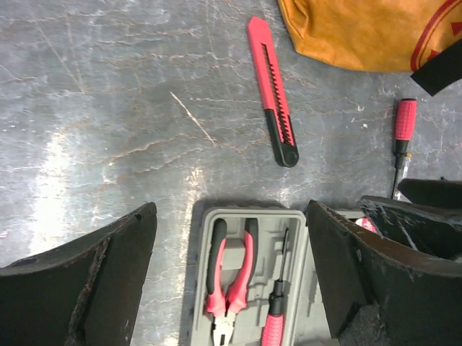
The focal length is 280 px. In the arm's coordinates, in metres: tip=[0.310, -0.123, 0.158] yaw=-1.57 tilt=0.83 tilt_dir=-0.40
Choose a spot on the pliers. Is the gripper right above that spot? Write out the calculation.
Pliers: at (224, 309)
Where the gripper would land: (174, 177)
Offset right in the image ~ 0.046 m
Offset up in the image ~ -0.144 m
Image right, in the arm's axes = (cos(yaw), sin(yaw)) = (cos(-1.57), sin(-1.57)) = (0.001, -1.000)
Image up, in the arm's axes = (-sin(yaw), cos(yaw)) = (1.000, 0.001)
Move = offset right * image right + offset up * image up = 0.046 * (0.001, -1.000) + (-0.144) * (1.000, 0.001) = (-0.144, -0.046) m
Target = tip + move = (0.310, -0.123) + (-0.144, -0.046) = (0.166, -0.169) m
Length of the move = sqrt((-0.144)**2 + (-0.046)**2) = 0.151 m
Lined up (within 0.02 m)? 0.151 >= 0.02, so no
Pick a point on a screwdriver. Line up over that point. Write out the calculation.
Screwdriver: at (271, 334)
Where the gripper would land: (174, 177)
Offset right in the image ~ 0.106 m
Offset up in the image ~ -0.191 m
Image right, in the arm's axes = (cos(yaw), sin(yaw)) = (cos(-1.57), sin(-1.57)) = (0.001, -1.000)
Image up, in the arm's axes = (-sin(yaw), cos(yaw)) = (1.000, 0.001)
Move = offset right * image right + offset up * image up = 0.106 * (0.001, -1.000) + (-0.191) * (1.000, 0.001) = (-0.191, -0.106) m
Target = tip + move = (0.310, -0.123) + (-0.191, -0.106) = (0.119, -0.229) m
Length of the move = sqrt((-0.191)**2 + (-0.106)**2) = 0.218 m
Lined up before moving (within 0.02 m)? 0.218 >= 0.02, so no
